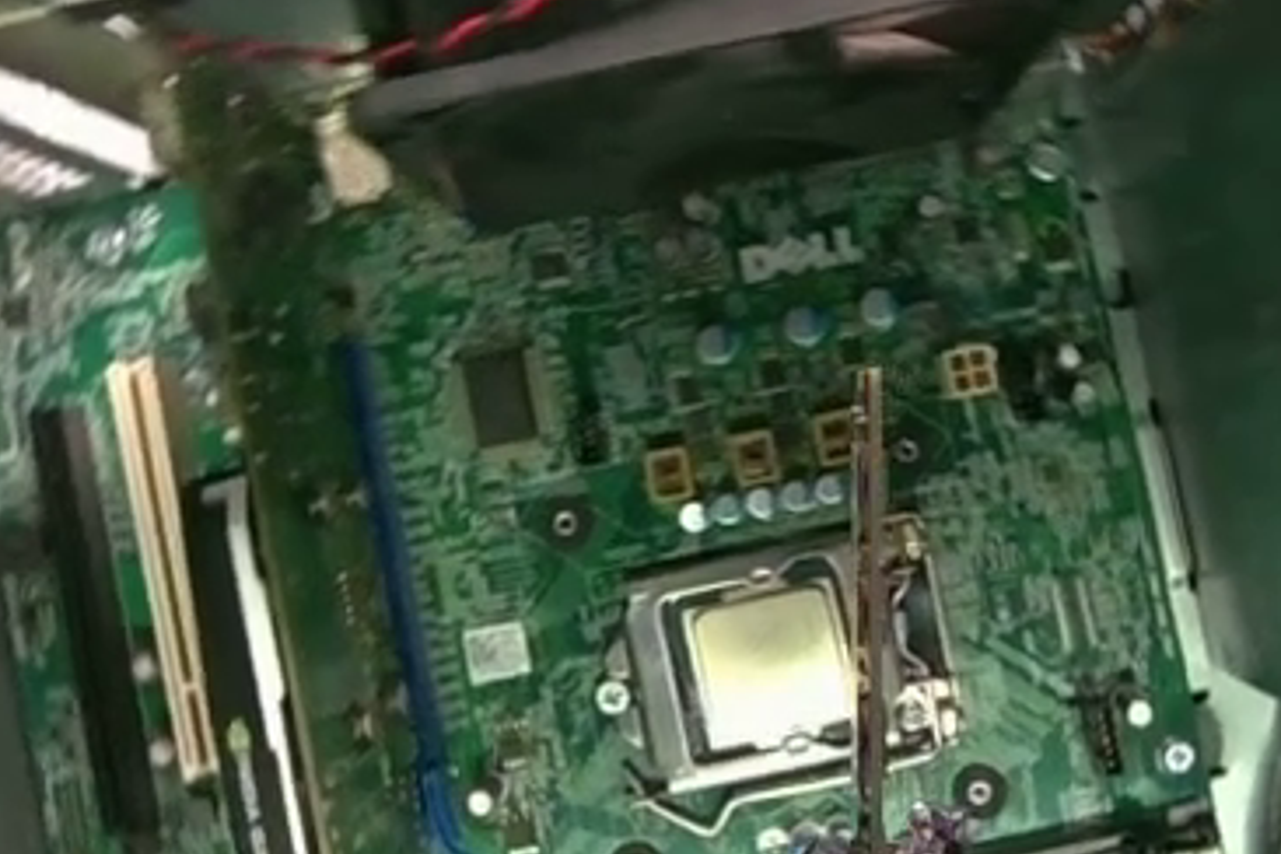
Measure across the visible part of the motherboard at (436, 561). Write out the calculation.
Physical size ≈ 24.5 cm
Opposite edges: (10, 644), (1134, 427)
Apparent size = sqrt((1134 - 10)^2 + (644 - 427)^2) = 1145 px
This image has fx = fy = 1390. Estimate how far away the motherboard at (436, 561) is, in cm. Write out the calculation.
Depth = focal length * physical size / apparent size = 1390 * 24.5 / 1145 = 29.7 cm
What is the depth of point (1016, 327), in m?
0.305
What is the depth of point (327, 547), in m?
0.254
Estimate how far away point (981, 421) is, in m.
0.303
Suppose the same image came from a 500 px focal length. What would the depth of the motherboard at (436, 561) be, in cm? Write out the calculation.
Depth = focal length * physical size / apparent size = 500 * 24.5 / 1145 = 10.7 cm
